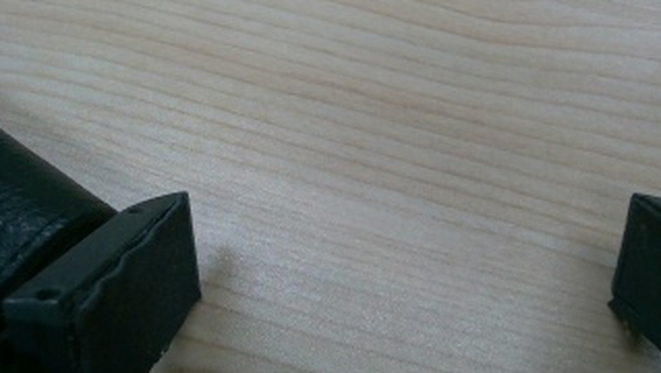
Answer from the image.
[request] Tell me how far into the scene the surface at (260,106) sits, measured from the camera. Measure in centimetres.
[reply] ~11.8 centimetres.
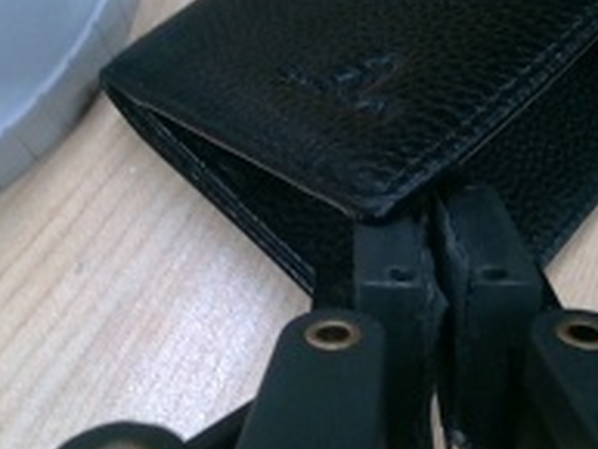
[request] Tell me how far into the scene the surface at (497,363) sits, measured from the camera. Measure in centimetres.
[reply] ~7.6 centimetres.
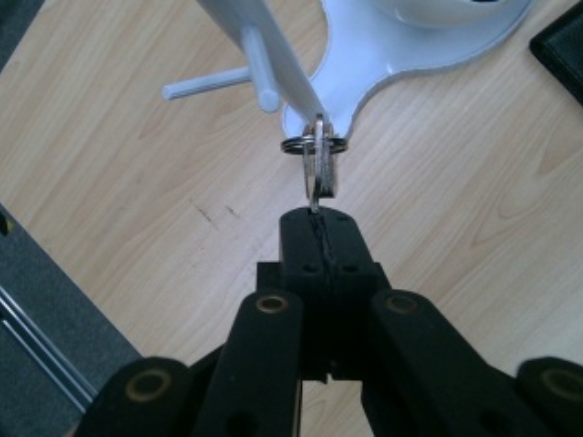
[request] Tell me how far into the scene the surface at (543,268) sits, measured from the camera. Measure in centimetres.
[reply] ~30.2 centimetres.
